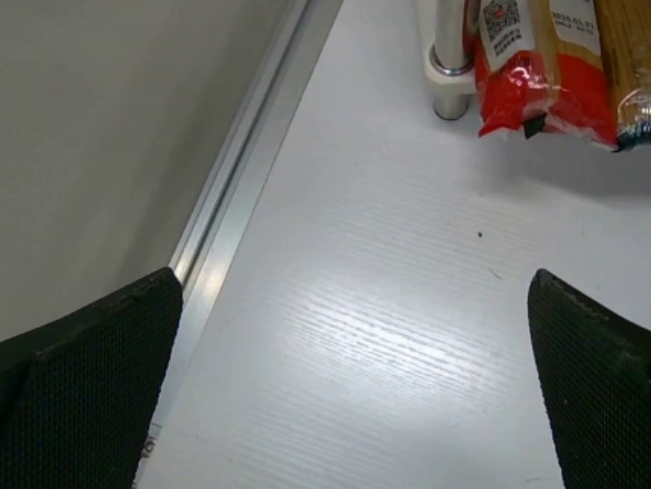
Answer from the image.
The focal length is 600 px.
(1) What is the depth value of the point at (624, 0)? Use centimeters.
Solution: 32.5 centimeters
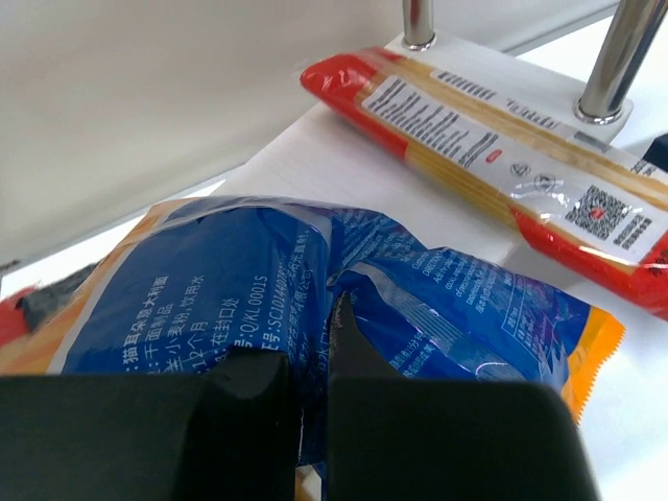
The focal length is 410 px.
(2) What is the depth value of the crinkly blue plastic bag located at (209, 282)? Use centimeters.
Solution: 10.3 centimeters
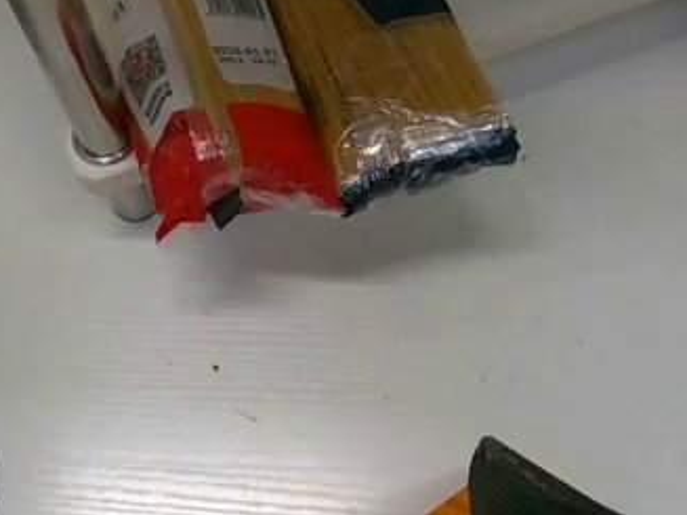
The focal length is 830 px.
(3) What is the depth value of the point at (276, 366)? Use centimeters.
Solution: 39.7 centimeters
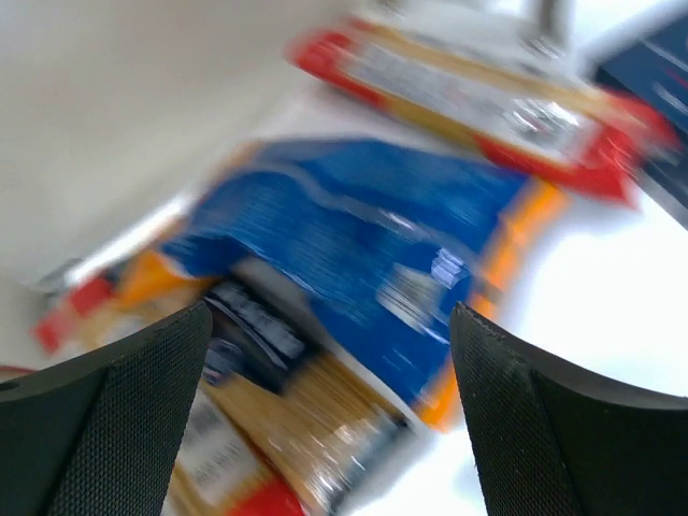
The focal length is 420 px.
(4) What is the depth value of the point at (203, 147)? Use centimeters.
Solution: 50.6 centimeters
